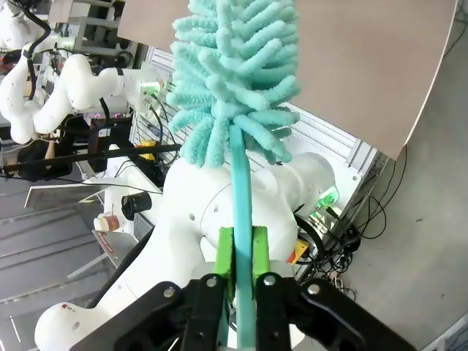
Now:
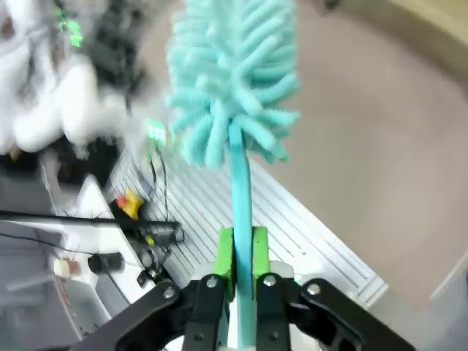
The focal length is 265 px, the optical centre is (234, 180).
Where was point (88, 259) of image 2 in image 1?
[122, 208]
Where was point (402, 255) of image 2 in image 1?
[356, 105]
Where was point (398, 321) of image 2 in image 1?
[430, 213]
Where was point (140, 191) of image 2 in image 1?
[150, 136]
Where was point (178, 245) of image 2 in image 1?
hidden
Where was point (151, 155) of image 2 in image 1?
[150, 101]
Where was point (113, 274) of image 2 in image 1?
[143, 211]
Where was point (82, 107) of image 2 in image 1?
[79, 79]
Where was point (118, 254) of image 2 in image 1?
[145, 192]
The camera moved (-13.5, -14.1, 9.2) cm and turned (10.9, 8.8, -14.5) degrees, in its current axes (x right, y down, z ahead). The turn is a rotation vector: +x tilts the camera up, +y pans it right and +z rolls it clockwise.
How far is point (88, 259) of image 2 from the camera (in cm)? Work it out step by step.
Match in image 1: (122, 208)
Lens distortion: too large to triangulate
Estimated depth ~ 87.6 cm
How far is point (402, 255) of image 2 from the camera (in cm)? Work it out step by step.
Match in image 1: (356, 105)
Lens distortion: too large to triangulate
Estimated depth ~ 41.3 cm
